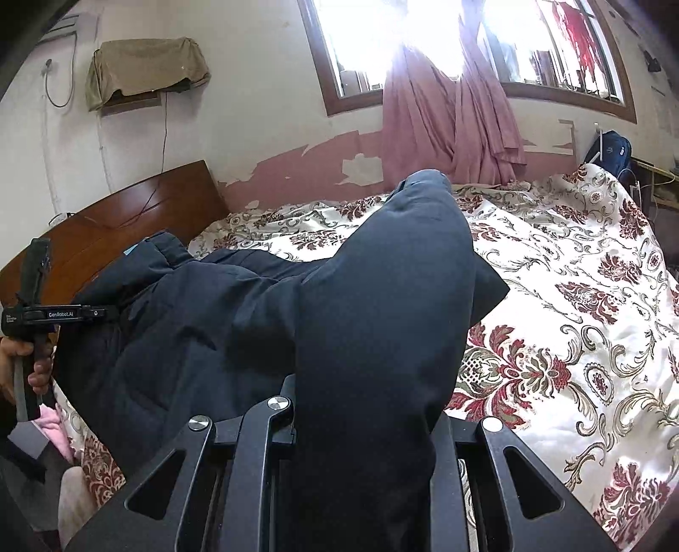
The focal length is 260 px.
What depth does the camera see the spot at x=362, y=132 at? Report lengths in centimeters. Reply in plain English.

Measured from the camera, the spot at x=362, y=132 is 111.6 cm away.

Can you estimate how far the spot at x=362, y=132 is from the spot at x=433, y=495? Report lengths in centimeters. Reply in plain English.

distance from the spot at x=433, y=495 to the spot at x=362, y=132 is roughly 134.2 cm

Camera-to-spot at x=380, y=410 range? Report lengths in centimeters. Reply in plain English.

The camera sees the spot at x=380, y=410 at a depth of 6.7 cm.

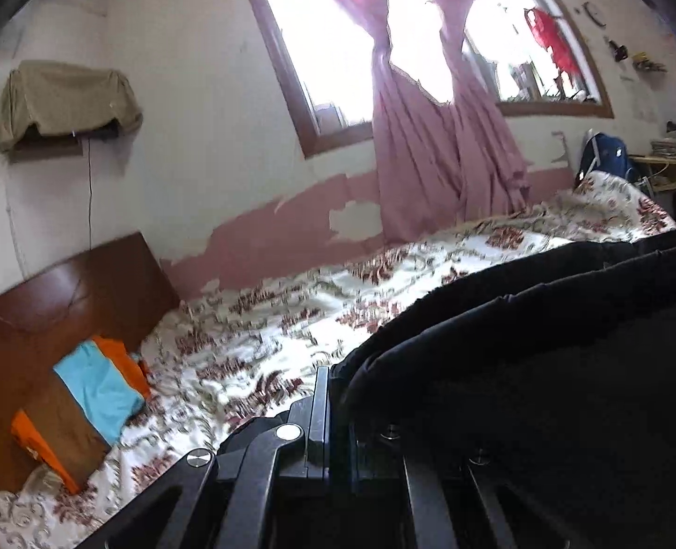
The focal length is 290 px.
What depth does the camera see the spot at x=209, y=215 at? Report lengths in centimeters. Reply in plain English.

Measured from the camera, the spot at x=209, y=215 is 120.4 cm away.

Can you estimate how far the spot at x=292, y=366 is from the spot at x=127, y=301? Report lengths in centimeters. Reply in plain English.

distance from the spot at x=127, y=301 to the spot at x=292, y=366 is roughly 89.9 cm

Camera-to-spot at x=161, y=138 range? Report lengths in centimeters. Reply in plain English.

The camera sees the spot at x=161, y=138 at a depth of 108.4 cm.

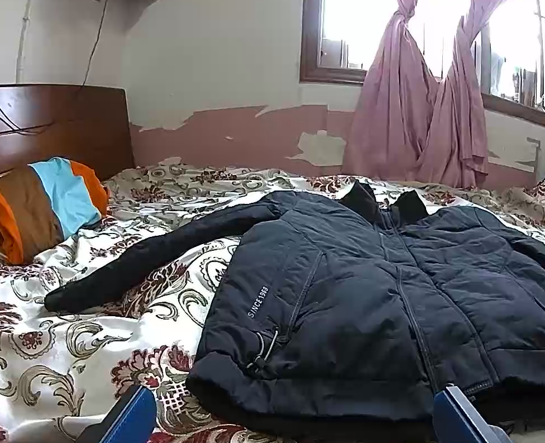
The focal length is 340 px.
What depth does the camera see the spot at x=409, y=182 at? Report lengths in centimeters. Reply in plain English.

Measured from the camera, the spot at x=409, y=182 is 145.7 cm away.

Can you estimate how far the spot at x=113, y=176 is from the spot at x=263, y=237? Report lengths in centimeters. Reply in plain English.

distance from the spot at x=263, y=237 to the spot at x=113, y=176 is roughly 124.1 cm

Camera-to-spot at x=385, y=351 range? Report lengths in centimeters. Reply in plain English.

The camera sees the spot at x=385, y=351 at a depth of 27.8 cm.

